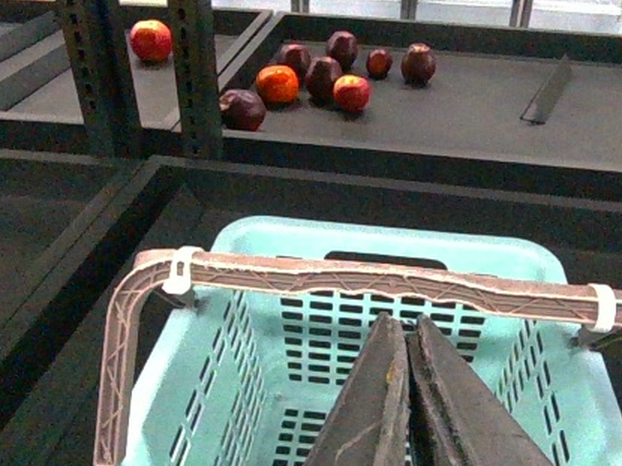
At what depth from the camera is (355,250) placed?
515mm

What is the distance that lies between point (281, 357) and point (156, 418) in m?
0.222

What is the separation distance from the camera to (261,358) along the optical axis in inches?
22.10

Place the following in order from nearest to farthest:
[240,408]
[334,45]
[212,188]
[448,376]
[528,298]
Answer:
[448,376] → [528,298] → [240,408] → [212,188] → [334,45]

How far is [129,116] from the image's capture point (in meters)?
0.912

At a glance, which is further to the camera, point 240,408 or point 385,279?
point 240,408

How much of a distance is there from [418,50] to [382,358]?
129.5cm

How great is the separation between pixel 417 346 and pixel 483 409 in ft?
0.050

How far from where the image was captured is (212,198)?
870 mm

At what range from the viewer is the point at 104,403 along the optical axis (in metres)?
0.316

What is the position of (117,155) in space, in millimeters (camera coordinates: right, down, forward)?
(-289, -118, 910)

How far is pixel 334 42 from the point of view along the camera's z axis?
1.357m

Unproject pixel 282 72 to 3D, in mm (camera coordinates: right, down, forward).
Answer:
(-57, -323, 1195)

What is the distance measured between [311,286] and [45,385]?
0.409 m

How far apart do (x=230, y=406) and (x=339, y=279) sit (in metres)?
0.232

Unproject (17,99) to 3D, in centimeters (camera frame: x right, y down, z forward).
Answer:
(-61.2, -27.9, 126.7)

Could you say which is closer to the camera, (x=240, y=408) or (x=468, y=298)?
(x=468, y=298)

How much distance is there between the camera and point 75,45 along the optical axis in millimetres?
813

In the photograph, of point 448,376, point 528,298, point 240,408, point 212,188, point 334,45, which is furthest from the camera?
point 334,45

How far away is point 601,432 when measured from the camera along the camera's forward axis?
1.110 ft

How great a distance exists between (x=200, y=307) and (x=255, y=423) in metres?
0.163

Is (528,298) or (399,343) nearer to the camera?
(399,343)

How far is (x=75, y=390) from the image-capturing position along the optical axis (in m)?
0.586
